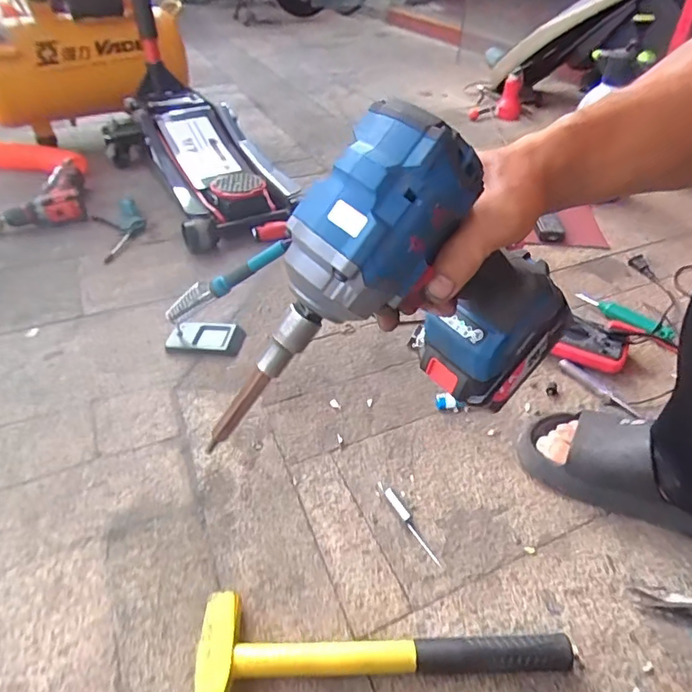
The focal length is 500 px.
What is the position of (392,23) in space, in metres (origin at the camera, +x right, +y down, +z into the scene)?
(0.235, -1.622, 2.502)

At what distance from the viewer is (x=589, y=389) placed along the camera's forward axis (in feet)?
2.209

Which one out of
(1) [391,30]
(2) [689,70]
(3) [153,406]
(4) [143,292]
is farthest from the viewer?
(1) [391,30]

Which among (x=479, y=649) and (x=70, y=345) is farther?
(x=70, y=345)

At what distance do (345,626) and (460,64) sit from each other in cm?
180.8

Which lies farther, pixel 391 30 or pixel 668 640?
pixel 391 30

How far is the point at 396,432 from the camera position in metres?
0.619

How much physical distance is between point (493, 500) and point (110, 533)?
41.0 cm

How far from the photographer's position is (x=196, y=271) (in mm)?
874

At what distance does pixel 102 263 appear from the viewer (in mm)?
874

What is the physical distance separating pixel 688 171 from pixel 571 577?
376 mm

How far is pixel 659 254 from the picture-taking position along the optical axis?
0.913 meters

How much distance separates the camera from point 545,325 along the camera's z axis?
1.190 ft

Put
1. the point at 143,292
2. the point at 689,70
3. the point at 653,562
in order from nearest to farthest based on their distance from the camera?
the point at 689,70
the point at 653,562
the point at 143,292

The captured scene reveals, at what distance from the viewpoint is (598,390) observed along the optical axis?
0.667 m

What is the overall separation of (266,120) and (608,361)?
115.7cm

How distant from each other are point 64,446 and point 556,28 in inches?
65.77

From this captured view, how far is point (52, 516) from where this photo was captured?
525mm

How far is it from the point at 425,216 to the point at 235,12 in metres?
2.731

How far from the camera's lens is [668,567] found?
49.3cm

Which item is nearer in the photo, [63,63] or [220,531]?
[220,531]

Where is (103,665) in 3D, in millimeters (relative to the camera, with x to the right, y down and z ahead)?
(-208, 274, 426)

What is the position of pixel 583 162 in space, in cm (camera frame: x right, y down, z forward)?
(14.0, -10.8, 29.4)
